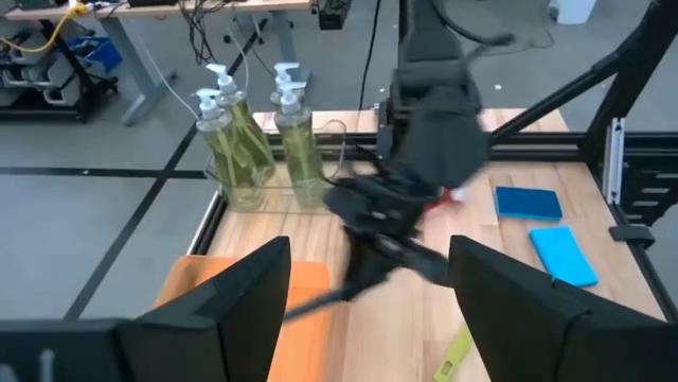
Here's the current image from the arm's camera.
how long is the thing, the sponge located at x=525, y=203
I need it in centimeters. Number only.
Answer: 11.0
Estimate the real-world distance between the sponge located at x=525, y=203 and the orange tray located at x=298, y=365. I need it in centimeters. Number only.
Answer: 47.8
